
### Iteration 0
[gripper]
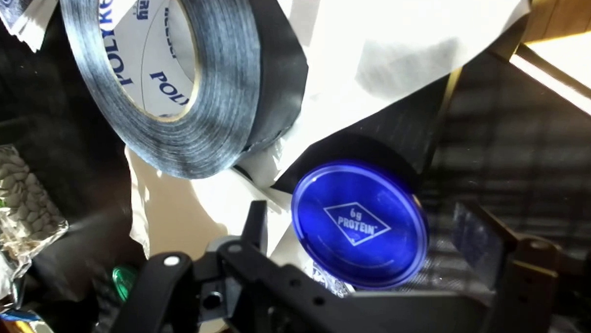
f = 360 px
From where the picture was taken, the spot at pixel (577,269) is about 11.1 cm away.

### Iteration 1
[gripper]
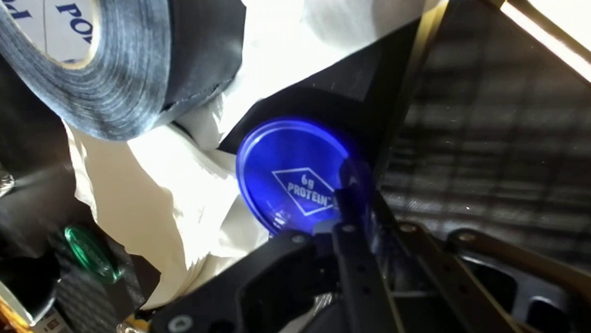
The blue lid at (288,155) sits 19.1 cm from the camera.

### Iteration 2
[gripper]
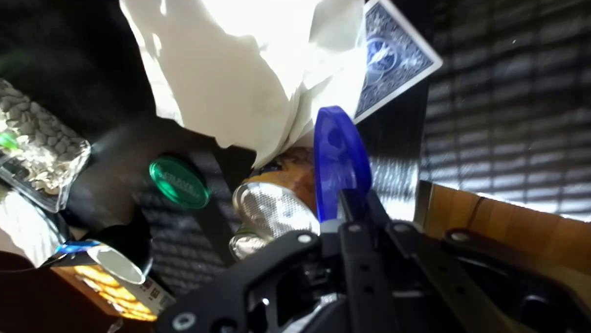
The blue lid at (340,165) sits 17.4 cm from the camera.

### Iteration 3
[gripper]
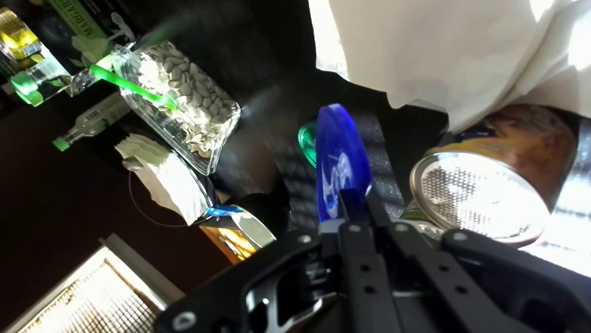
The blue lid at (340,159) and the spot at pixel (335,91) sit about 18.3 cm from each other.

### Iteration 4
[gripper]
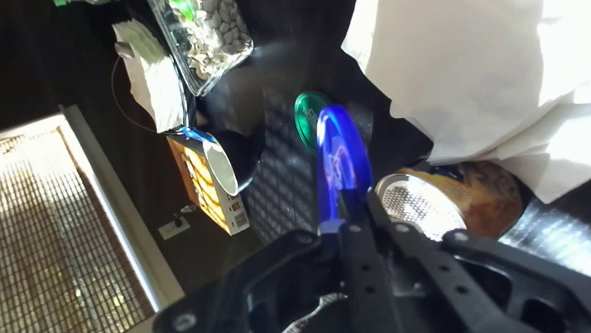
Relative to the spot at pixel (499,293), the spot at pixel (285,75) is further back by 34.0 cm.

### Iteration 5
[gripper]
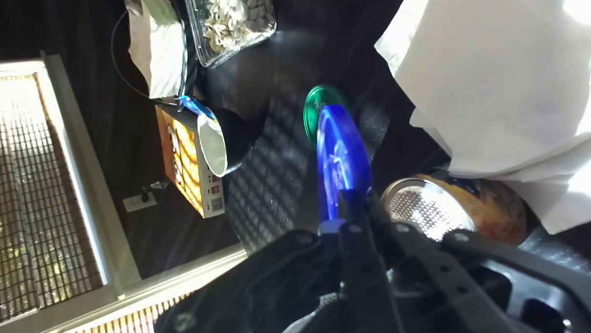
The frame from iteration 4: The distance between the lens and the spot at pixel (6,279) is 142.2 cm.
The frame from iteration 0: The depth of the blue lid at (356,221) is 22.5 cm.
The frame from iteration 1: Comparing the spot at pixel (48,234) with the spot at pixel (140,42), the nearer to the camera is the spot at pixel (140,42).
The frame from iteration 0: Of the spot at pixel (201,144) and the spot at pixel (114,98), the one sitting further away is the spot at pixel (114,98).
